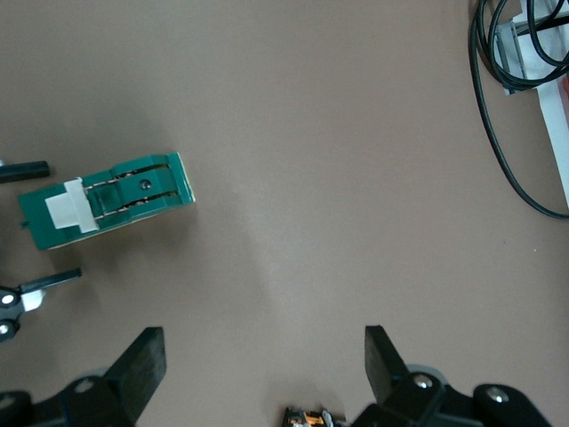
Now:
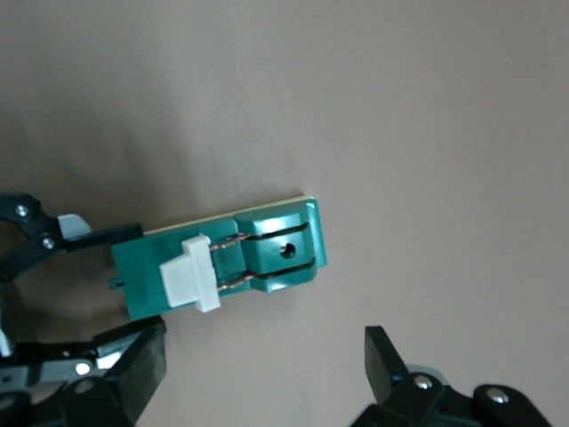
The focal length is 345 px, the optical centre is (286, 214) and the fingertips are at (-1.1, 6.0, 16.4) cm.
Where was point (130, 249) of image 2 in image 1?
[32, 196]
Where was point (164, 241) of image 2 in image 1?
[57, 188]
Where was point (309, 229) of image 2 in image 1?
[168, 171]
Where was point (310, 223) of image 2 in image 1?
[172, 167]
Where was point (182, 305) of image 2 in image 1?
[66, 228]
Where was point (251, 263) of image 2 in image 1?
[122, 198]
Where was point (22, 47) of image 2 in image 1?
out of view
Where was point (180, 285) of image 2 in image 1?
[62, 213]
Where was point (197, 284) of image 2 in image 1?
[76, 212]
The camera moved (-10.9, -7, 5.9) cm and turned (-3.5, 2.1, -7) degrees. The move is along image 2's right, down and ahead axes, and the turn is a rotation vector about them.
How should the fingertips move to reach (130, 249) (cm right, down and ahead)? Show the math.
Match in image 1: (32, 196)
Lens distortion: small
Without the rotation = (32, 196) rotated by (3.5, -2.1, 7) degrees = (15, 141)
Disparity in x = 15 - 130 = -115 px
Pixels from centre = 15 - 286 = -271 px
Depth = (focal length * move right - pixels from centre * move ahead) / disparity = (345 * (-10.9) - (-271) * 5.9) / (-115) = (-3760.5 - (-1598.9)) / (-115) = -2161.6 / (-115) = 18.8 cm
Right of the camera = (x - centre x) * depth / focal length = (130 - 286) * 18.8 / 345 = -8.5 cm
Down from the camera = (y - centre y) * depth / focal length = (249 - 214) * 18.8 / 345 = 1.9 cm
From the fingertips = (right, down, depth) - fingertips = (-8.5, 1.9, 18.8) - (-1.1, 6.0, 16.4) = (-7.4, -4.1, 2.4) cm
Is that point where the fingertips would close? no
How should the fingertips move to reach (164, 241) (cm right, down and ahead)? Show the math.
Match in image 1: (57, 188)
Lens distortion: small
Without the rotation = (57, 188) rotated by (3.5, -2.1, 7) degrees = (43, 136)
Disparity in x = 43 - 164 = -121 px
Pixels from centre = 43 - 286 = -243 px
Depth = (focal length * move right - pixels from centre * move ahead) / disparity = (345 * (-10.9) - (-243) * 5.9) / (-121) = (-3760.5 - (-1433.7)) / (-121) = -2326.8 / (-121) = 19.2 cm
Right of the camera = (x - centre x) * depth / focal length = (164 - 286) * 19.2 / 345 = -6.8 cm
Down from the camera = (y - centre y) * depth / focal length = (241 - 214) * 19.2 / 345 = 1.5 cm
From the fingertips = (right, down, depth) - fingertips = (-6.8, 1.5, 19.2) - (-1.1, 6.0, 16.4) = (-5.7, -4.5, 2.8) cm
Is that point where the fingertips would close? no
